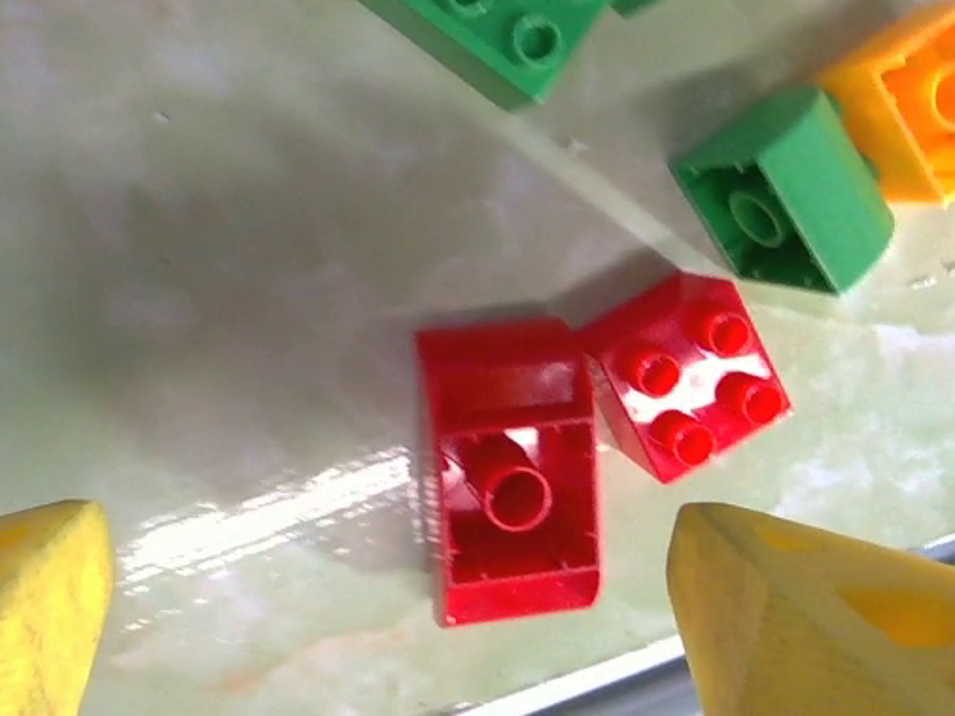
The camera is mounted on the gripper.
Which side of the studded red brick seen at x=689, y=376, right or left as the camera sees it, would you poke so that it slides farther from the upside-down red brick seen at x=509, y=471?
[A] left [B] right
A

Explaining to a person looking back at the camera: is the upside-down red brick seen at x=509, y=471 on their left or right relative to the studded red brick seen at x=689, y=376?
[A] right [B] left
A

